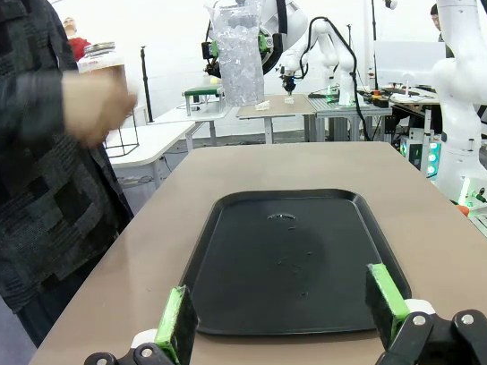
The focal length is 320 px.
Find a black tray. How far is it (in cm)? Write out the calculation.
Location: (279, 260)
Endpoints: (187, 266), (395, 259)
Apparent size = √((395 − 187)² + (266 − 259)²) = 208 px
True size ≈ 26.7 cm
Depth = focal length × true size ÷ apparent size = 320 × 26.7 ÷ 208 = 41.1 cm
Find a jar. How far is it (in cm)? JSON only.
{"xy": [100, 57], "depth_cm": 86.6}
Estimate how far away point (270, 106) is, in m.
2.382
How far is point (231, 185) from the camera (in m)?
0.672
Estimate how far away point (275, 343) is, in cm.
29.4
